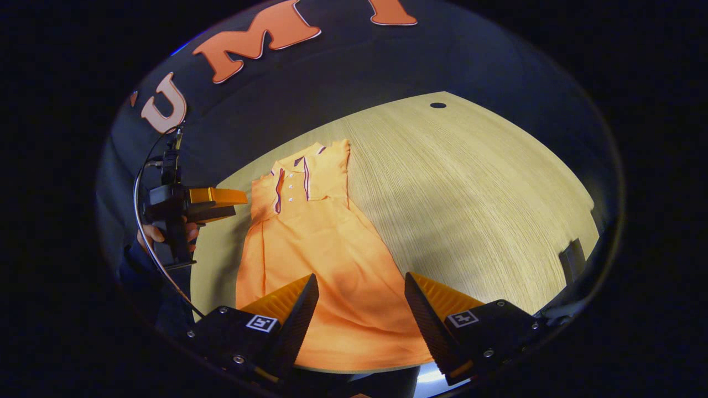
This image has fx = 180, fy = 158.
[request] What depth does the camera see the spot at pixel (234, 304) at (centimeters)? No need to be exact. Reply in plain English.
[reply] Maybe 24 cm.
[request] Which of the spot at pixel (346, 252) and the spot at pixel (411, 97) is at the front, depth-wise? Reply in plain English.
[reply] Looks like the spot at pixel (346, 252).
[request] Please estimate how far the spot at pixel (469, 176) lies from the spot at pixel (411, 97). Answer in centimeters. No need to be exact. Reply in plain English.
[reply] That's roughly 47 cm.
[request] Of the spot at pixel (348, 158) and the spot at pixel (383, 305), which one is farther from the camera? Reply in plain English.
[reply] My answer is the spot at pixel (348, 158).
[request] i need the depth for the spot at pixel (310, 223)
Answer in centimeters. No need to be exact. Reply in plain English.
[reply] It's roughly 30 cm from the lens.
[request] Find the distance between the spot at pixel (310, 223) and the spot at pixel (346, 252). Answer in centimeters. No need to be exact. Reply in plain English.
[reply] Best guess: 10 cm.
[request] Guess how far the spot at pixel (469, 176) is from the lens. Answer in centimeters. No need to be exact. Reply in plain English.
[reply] I'd estimate 26 cm.
